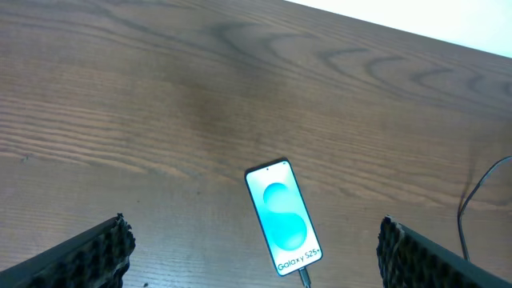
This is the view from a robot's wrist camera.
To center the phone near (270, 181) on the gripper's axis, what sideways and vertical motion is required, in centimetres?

1.9 centimetres right, 15.4 centimetres down.

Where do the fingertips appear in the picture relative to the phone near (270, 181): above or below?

Below.

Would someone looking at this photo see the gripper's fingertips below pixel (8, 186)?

Yes.

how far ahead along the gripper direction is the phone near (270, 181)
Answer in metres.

About 0.262 metres.

